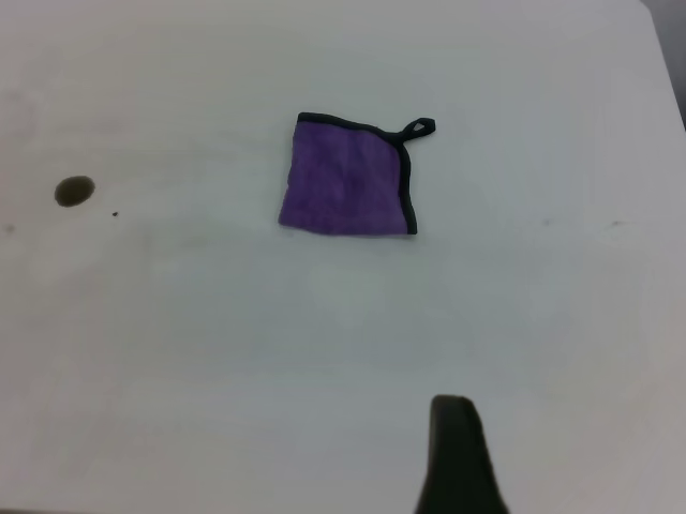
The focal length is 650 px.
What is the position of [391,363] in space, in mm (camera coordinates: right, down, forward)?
(41, 76, 490)

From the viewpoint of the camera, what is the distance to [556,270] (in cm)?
53.1

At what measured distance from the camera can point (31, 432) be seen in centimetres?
46.2

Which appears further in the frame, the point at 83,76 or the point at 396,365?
the point at 83,76

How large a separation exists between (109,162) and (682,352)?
1.622ft

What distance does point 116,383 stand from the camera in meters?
0.480

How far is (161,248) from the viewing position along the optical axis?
21.13 inches

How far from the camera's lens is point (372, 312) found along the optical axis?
20.09 inches

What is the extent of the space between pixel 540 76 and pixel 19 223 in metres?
0.493

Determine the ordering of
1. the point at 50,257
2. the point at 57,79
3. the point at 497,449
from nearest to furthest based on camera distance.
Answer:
the point at 497,449 → the point at 50,257 → the point at 57,79

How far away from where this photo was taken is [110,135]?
0.594 m

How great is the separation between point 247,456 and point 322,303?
129mm

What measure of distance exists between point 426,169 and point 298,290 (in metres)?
0.165

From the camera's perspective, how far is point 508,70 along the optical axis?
0.642 m

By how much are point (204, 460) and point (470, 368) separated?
20.3cm

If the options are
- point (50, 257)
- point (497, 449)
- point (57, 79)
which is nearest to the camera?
point (497, 449)

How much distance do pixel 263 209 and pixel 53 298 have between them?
0.180 metres

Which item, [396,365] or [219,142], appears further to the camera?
[219,142]

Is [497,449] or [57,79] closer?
[497,449]

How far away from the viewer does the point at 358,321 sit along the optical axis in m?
0.506

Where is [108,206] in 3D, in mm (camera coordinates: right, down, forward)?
(-194, -48, 557)

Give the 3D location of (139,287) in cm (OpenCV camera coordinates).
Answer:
(-15.6, 2.0, 51.9)

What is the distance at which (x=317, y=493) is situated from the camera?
17.47 inches
